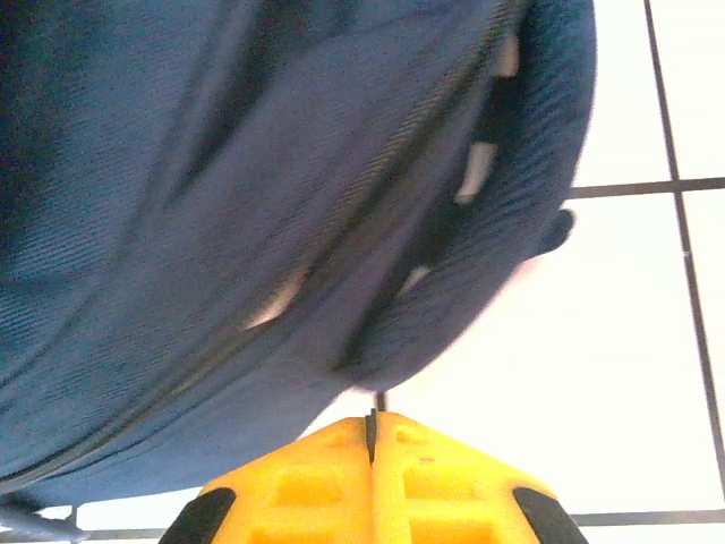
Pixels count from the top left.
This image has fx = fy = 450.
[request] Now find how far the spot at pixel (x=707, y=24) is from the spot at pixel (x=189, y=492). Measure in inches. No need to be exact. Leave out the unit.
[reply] 9
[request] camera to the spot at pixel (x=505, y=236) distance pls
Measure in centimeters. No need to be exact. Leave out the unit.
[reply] 12
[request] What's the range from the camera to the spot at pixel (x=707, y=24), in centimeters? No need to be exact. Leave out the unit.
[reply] 15
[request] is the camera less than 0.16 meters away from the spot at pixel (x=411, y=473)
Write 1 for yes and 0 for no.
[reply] 1
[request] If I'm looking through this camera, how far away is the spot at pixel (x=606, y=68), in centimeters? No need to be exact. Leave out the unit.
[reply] 15
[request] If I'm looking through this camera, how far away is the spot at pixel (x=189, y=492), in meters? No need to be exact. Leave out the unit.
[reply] 0.14
